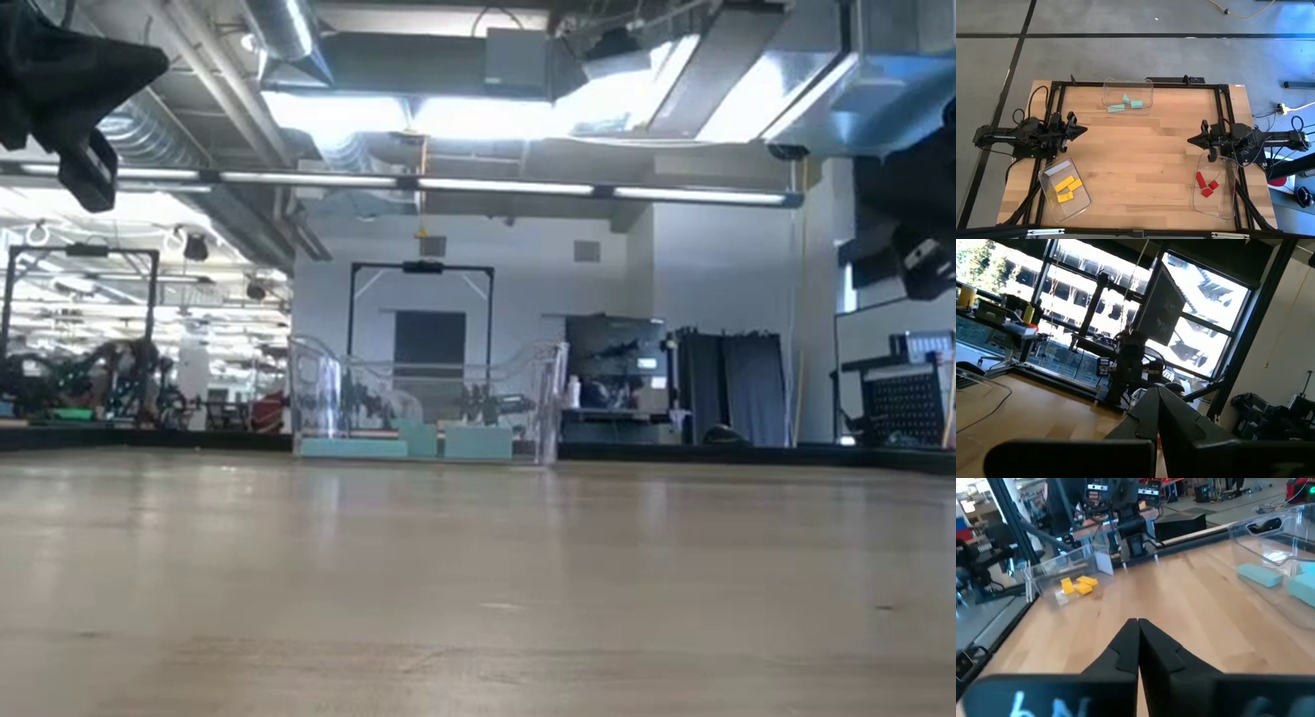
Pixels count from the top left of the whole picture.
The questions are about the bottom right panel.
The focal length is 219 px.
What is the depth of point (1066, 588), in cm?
66.2
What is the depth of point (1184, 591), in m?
0.48
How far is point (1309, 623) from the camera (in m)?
0.30
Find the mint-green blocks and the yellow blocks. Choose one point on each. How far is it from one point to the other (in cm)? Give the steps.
Mint-green blocks: at (1265, 576), depth ≈ 42.4 cm
Yellow blocks: at (1078, 586), depth ≈ 65.1 cm
Offset across the image ≈ 40.4 cm
Depth offset = 65.1 - 42.4 = 22.7 cm
Straight-line distance = √(offset across the image² + depth offset²) = √(40.4² + 22.7²) = 46.3 cm
